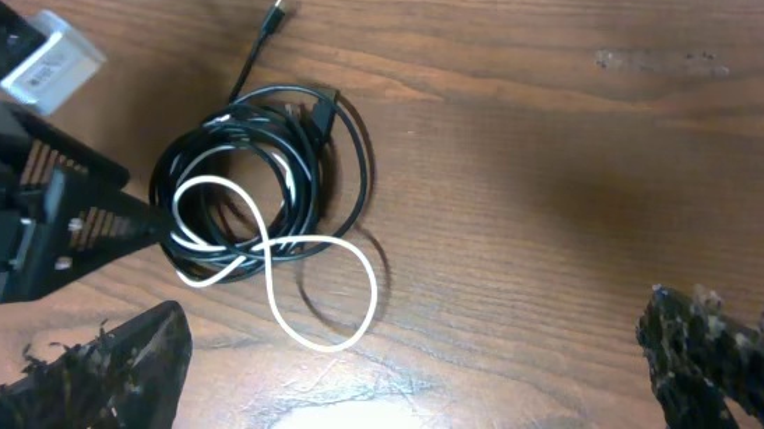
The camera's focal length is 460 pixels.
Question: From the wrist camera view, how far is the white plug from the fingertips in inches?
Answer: Approximately 8.7 inches

